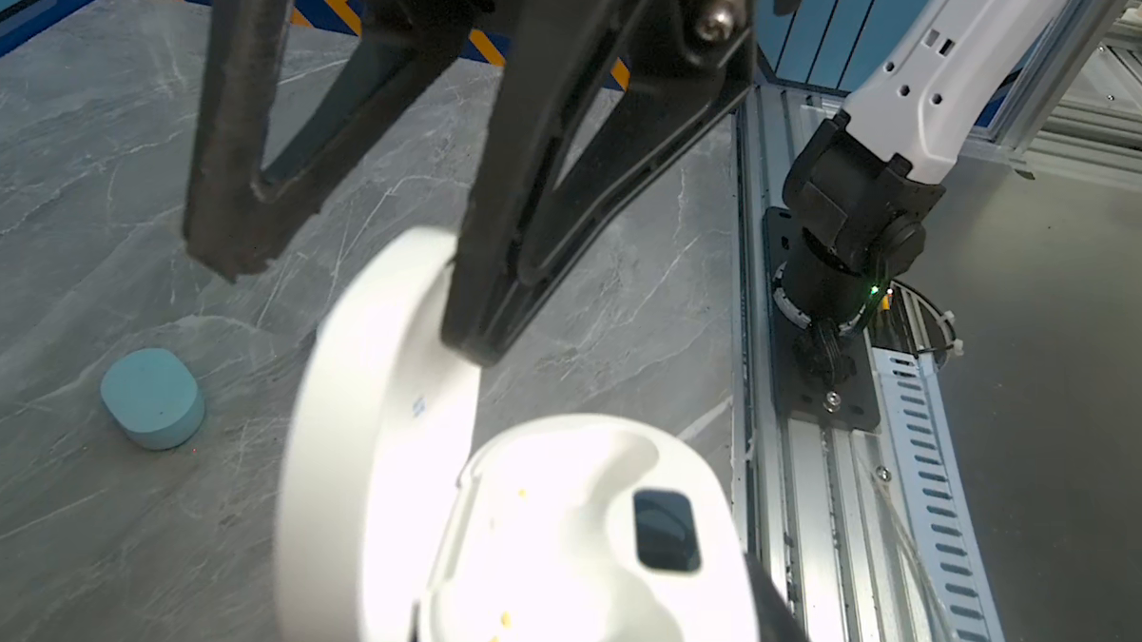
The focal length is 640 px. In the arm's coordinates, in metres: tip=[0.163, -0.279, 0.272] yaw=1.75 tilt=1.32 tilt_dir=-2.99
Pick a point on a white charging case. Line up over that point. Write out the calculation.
White charging case: at (586, 617)
Where the gripper would land: (591, 588)
Gap right in the picture ≈ -0.003 m
Gap up in the picture ≈ -0.011 m
Picture right, in the arm's axes = (cos(yaw), sin(yaw)) = (cos(1.75), sin(1.75)) = (-0.178, 0.984)
Picture up, in the arm's axes = (-sin(yaw), cos(yaw)) = (-0.984, -0.178)
Move = gap right × picture right + gap up × picture up = -0.003 × (-0.178, 0.984) + (-0.011) × (-0.984, -0.178) = (0.011, -0.001) m
Goal = tip + move = (0.163, -0.279) + (0.011, -0.001) = (0.174, -0.280) m
Length of the move = √(0.011² + (-0.001)²) = 0.011 m
Lined up before moving (within 0.02 m)? 0.011 < 0.02, so yes
